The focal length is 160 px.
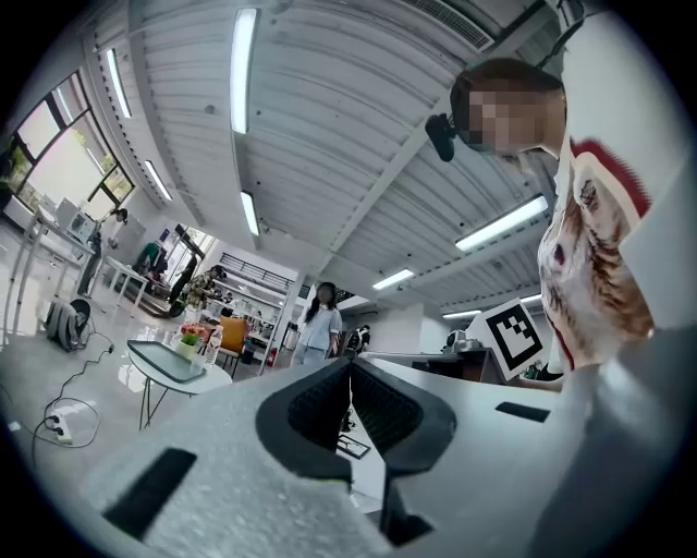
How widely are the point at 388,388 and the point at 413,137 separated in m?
1.96

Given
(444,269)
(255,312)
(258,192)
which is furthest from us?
(255,312)

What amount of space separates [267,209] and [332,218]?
4.456 ft

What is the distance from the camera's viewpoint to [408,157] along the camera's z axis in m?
1.39

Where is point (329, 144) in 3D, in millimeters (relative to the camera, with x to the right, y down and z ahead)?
(-232, -1546, 1579)

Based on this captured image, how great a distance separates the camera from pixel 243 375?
2376 millimetres

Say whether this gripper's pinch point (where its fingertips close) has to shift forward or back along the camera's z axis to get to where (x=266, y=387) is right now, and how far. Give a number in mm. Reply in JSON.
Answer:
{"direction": "back", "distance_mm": 21}

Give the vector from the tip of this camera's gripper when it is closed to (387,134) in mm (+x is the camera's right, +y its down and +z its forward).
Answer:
(378, -1536, 1241)

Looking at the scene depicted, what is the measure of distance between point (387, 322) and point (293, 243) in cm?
415.6

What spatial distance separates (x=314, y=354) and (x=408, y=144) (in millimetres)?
2373

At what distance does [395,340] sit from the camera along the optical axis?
5.22m

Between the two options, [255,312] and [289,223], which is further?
[255,312]

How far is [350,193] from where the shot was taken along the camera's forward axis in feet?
7.19

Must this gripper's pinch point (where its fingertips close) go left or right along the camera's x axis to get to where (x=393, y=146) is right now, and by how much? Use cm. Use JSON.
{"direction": "right", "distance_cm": 46.3}

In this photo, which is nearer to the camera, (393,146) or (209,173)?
(393,146)

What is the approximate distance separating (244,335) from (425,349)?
4.71 metres

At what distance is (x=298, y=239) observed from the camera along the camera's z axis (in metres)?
3.31

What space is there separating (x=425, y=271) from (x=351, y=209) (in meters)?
2.16

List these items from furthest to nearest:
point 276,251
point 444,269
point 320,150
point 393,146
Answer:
point 276,251 → point 444,269 → point 320,150 → point 393,146

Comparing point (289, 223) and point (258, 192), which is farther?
point (289, 223)

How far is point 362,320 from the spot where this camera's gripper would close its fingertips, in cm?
698.0

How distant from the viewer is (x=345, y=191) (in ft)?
7.12

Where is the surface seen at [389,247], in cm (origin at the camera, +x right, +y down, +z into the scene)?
(76.9, -59.4, 310.4)

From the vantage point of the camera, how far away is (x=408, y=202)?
2.06 m

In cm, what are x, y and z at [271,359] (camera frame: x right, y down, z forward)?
(-191.9, 199.0, 360.1)

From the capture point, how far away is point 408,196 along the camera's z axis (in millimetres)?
1984

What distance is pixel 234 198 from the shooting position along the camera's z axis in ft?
8.91
